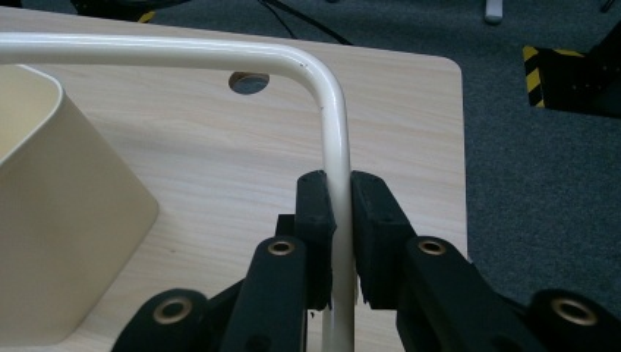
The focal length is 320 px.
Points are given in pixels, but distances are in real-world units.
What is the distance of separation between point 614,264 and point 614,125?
53.8 cm

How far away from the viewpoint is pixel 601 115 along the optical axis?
113.1 cm

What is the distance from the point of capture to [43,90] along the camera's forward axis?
20.8cm

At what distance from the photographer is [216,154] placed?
33.0 centimetres

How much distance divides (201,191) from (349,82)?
0.689 ft

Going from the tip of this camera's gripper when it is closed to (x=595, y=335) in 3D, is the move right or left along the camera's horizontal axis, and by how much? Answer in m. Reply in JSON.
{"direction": "right", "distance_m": 0.037}

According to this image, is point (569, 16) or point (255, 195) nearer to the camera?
point (255, 195)

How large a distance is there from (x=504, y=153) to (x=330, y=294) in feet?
3.89

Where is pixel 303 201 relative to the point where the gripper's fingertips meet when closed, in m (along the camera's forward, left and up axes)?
(-0.026, 0.010, 0.001)

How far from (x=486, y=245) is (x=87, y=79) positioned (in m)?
0.99

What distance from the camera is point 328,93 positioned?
0.367 ft

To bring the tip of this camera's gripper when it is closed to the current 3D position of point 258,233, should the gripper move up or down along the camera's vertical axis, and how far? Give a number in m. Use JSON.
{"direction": "down", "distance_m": 0.043}

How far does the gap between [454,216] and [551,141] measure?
1.07 metres

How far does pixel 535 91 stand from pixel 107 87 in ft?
4.53

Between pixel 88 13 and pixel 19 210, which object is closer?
pixel 19 210

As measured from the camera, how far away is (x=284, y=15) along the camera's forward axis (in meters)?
1.49

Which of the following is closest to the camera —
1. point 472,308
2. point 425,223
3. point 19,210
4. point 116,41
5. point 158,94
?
point 472,308

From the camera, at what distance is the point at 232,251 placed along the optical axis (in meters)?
0.28

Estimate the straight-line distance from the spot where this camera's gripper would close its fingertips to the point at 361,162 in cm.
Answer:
21.3

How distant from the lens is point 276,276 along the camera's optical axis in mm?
62

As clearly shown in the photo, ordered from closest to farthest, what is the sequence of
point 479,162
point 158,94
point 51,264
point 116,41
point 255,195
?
point 116,41 → point 51,264 → point 255,195 → point 158,94 → point 479,162

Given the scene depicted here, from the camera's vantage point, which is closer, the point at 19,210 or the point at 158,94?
the point at 19,210

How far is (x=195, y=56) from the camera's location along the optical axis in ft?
0.40

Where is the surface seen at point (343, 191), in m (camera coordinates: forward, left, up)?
(0.098, -0.011, -0.005)

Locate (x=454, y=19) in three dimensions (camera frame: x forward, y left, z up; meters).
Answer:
(1.436, -0.663, 0.714)

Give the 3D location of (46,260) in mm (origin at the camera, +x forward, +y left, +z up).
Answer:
(200, 167, -53)

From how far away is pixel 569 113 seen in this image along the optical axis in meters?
1.14
